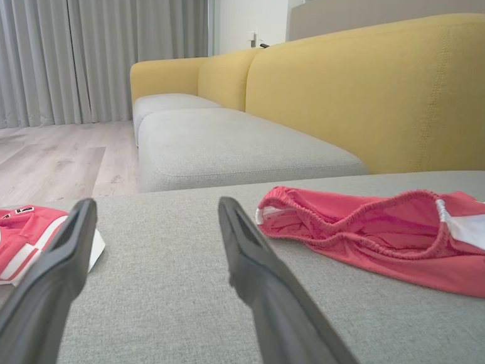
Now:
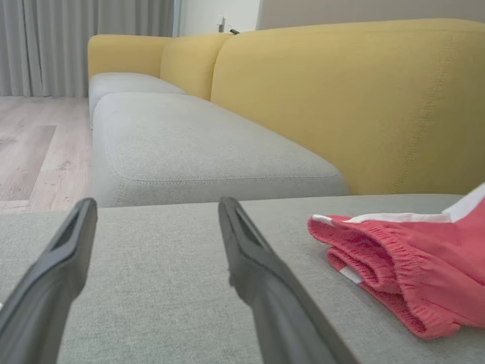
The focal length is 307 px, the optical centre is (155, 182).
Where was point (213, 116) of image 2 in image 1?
[244, 123]
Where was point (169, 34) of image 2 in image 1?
[205, 54]
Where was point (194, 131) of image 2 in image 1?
[226, 136]
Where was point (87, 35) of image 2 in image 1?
[129, 64]
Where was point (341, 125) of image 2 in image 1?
[361, 119]
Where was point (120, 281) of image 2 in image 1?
[164, 223]
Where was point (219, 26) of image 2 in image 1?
[251, 42]
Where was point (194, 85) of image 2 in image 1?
[229, 99]
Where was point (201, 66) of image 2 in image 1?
[235, 81]
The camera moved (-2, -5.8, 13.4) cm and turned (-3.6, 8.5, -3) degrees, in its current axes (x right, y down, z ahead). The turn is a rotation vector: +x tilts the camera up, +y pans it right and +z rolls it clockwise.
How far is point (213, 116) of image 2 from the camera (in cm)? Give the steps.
Same point in image 1: (244, 123)
Lens distortion: small
Without the rotation = (244, 123) rotated by (3.6, -8.5, 3) degrees = (201, 108)
Parallax in x = 201 - 213 = -12 px
Pixels from centre = 201 - 155 = 46 px
Depth = (focal length × move right - pixels from centre × move ahead) / parallax = (307 × (-2) - 46 × 13.4) / (-12) = (-614 - 616.4) / (-12) = -1230.4 / (-12) = 102.5 cm
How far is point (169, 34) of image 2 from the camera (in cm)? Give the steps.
Same point in image 1: (205, 54)
Lens distortion: small
Without the rotation = (205, 54) rotated by (3.6, -8.5, 3) degrees = (167, 34)
Parallax in x = 167 - 169 = -2 px, too small to triangulate
Depth ≈ 350.5 cm
